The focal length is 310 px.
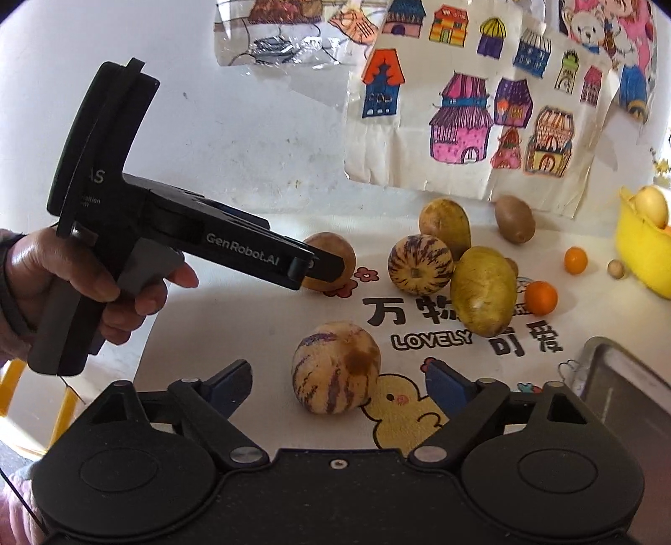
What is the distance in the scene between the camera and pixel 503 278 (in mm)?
206

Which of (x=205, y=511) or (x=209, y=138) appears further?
(x=209, y=138)

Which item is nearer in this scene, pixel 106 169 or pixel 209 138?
pixel 106 169

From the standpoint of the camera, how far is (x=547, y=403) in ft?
0.227

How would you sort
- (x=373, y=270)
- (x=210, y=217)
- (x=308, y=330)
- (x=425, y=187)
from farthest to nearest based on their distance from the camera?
(x=425, y=187), (x=373, y=270), (x=308, y=330), (x=210, y=217)

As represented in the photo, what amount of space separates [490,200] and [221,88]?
0.348 metres

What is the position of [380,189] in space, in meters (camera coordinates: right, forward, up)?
(0.048, 0.353, 0.118)

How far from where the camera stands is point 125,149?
0.101 metres

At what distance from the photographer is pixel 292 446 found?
15.5 cm

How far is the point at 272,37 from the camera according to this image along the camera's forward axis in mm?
234

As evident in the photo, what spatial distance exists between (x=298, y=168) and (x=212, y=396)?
29.3 cm

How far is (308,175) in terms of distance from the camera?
0.339m

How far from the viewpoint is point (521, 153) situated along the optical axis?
12.76 inches

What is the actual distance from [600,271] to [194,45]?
0.571 m

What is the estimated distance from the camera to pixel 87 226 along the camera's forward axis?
11.6 cm

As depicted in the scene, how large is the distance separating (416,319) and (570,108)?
1.191 feet

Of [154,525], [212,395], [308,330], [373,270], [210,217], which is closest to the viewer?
[154,525]

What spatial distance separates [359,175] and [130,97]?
25.1 cm

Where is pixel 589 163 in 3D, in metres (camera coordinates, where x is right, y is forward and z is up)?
(0.372, 0.327, 0.189)

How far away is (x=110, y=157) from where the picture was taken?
0.323 feet

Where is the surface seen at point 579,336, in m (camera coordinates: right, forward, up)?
(0.225, 0.228, -0.043)

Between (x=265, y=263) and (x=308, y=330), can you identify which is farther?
(x=308, y=330)

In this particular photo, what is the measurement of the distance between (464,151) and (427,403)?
290 millimetres
